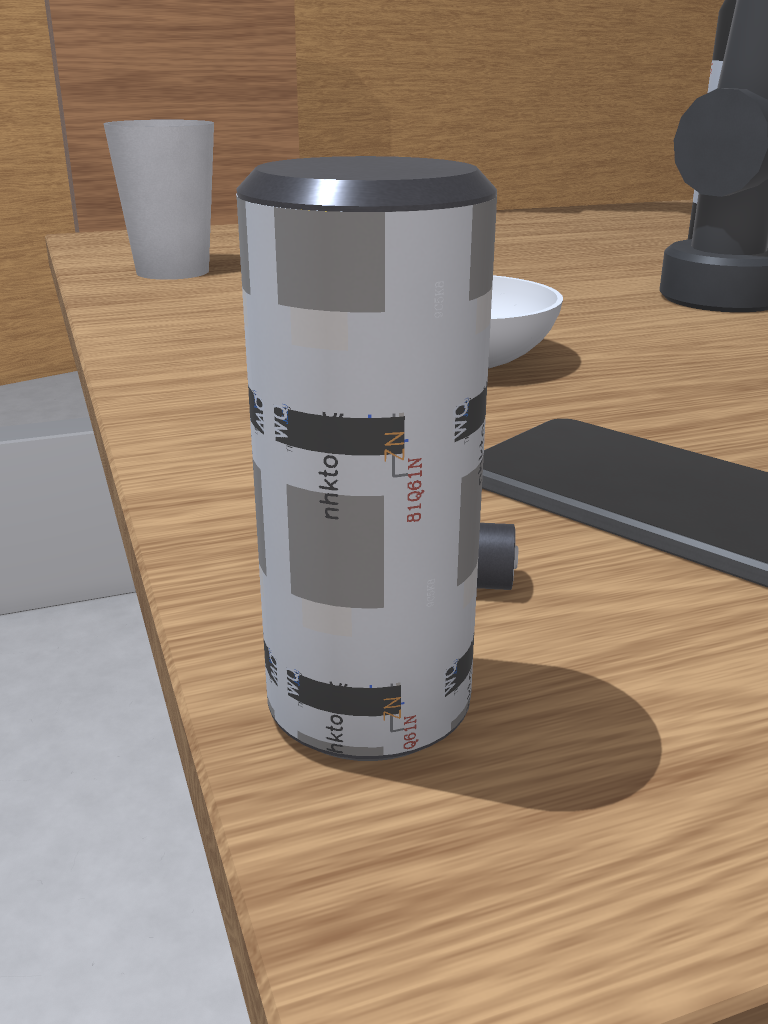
**Question:** distance camera the point at <2, 981>
Round it.
**Answer:** 118 centimeters

**Question:** Find the real distance, not the image one, between the cup @ <165, 193> and the can @ <367, 440>. Round it.
**Answer:** 56 centimeters

**Question:** Is the camera more than 27 centimeters away from the can @ <367, 440>? Reply YES or NO.
**Answer:** NO

**Question:** the cup @ <165, 193> vs the point at <228, 34>, which is further away
**Answer:** The point at <228, 34>

**Question:** If I'm looking through this camera, how far away is the point at <251, 81>? Round it.
**Answer:** 220 centimeters

**Question:** Would you say the point at <354, 688> or the point at <63, 63> is farther from the camera?
**Answer:** The point at <63, 63>

**Question:** In this picture, how far from the camera is the point at <31, 14>? Round it.
**Answer:** 295 centimeters

**Question:** How much distance separates the camera from the point at <352, 651>? Round it.
**Answer:** 21 centimeters

